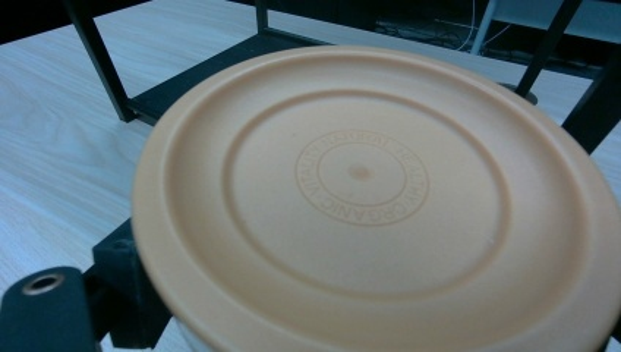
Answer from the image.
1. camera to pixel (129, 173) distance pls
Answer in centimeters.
22.7 centimeters
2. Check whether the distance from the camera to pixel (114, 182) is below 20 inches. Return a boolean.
true
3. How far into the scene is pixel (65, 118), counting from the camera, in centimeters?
27.7 centimeters
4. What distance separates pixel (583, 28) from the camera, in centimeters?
144.5 centimeters
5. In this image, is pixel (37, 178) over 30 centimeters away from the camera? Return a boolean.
false
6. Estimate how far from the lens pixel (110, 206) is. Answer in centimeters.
20.6 centimeters
